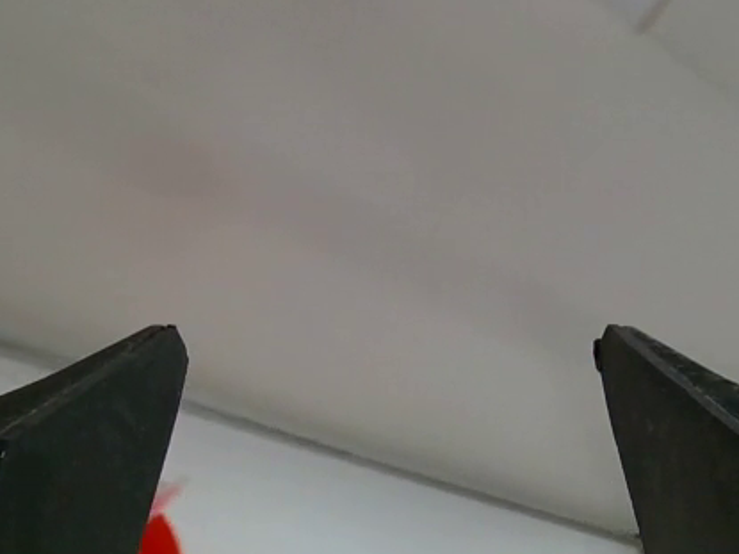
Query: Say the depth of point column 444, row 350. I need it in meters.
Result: 0.778 m.
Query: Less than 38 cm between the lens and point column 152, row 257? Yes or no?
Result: No.
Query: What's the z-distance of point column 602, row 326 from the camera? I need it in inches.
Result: 30.9 in.
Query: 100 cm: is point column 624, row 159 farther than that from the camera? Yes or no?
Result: No.
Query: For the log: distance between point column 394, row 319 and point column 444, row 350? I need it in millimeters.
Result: 75 mm.
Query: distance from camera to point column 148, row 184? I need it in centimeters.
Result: 62.8 cm.
